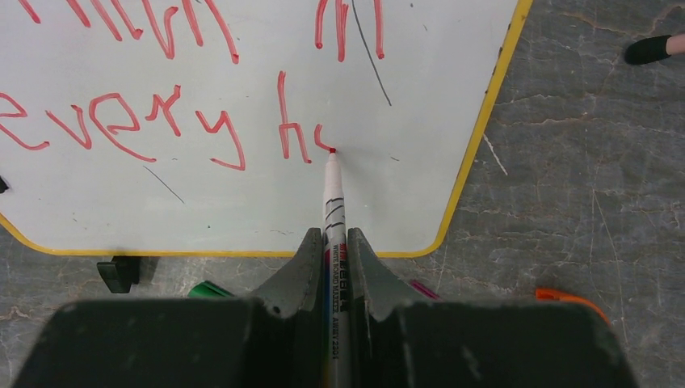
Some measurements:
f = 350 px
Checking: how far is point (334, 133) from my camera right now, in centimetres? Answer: 17.4 centimetres
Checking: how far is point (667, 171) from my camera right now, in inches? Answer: 11.4 inches
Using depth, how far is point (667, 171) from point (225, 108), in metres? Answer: 0.352 metres
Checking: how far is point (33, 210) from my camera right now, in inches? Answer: 8.7 inches
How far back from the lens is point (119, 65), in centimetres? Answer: 15.1 centimetres
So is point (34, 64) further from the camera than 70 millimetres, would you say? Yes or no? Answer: yes
